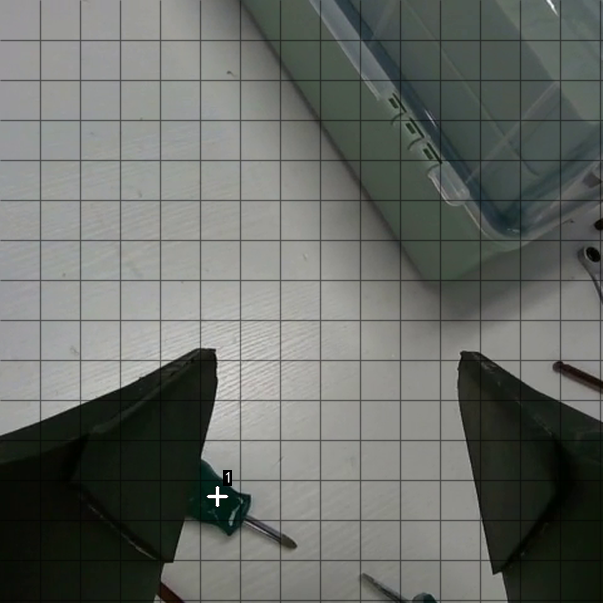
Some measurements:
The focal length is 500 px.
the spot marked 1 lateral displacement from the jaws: Left: 7.0 cm.
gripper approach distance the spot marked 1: 0.9 cm.
